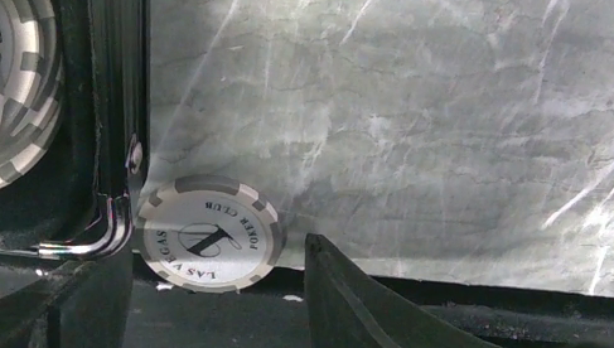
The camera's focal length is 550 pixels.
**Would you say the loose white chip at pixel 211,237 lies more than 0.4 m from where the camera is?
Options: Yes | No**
No

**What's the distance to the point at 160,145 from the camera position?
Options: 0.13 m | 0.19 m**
0.13 m

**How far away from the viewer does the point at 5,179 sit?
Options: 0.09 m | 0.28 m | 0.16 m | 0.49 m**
0.09 m

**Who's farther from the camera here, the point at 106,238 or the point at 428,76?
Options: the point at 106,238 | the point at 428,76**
the point at 428,76

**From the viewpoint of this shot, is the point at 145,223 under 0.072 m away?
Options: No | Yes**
No

